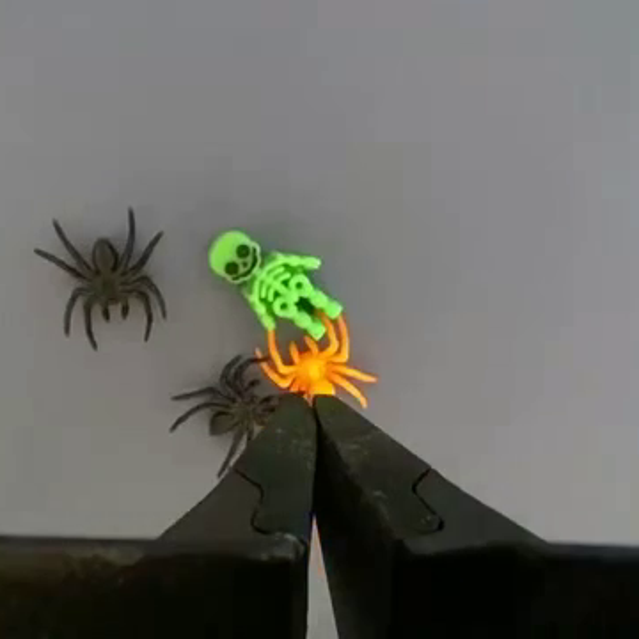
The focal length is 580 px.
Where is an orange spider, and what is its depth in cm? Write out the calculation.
Position in the image: (316, 371)
Opposite edges: (283, 388), (349, 350)
Span in the image = sqrt((349 - 283)^2 + (388 - 350)^2) = 76 px
Actual span: about 2.0 cm
Depth = focal length * actual span / span in the image = 580 * 2.0 / 76 = 15.3 cm
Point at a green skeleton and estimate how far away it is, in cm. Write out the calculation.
Position in the image: (270, 277)
Opposite edges: (209, 265), (340, 310)
Span in the image = sqrt((340 - 209)^2 + (310 - 265)^2) = 139 px
Actual span: about 3.4 cm
Depth = focal length * actual span / span in the image = 580 * 3.4 / 139 = 14.2 cm
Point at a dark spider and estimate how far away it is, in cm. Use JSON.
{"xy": [112, 277], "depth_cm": 14.3}
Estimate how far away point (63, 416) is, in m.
0.153
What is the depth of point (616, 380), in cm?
16.1
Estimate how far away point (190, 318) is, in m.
0.148
